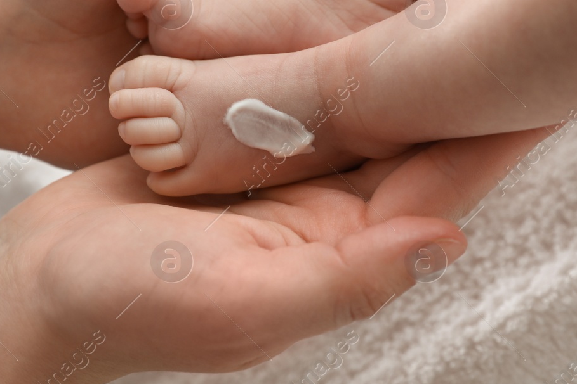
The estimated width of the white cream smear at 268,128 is 1.1 cm.
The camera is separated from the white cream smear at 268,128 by 24.1 cm.
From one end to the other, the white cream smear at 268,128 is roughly 2.6 cm.
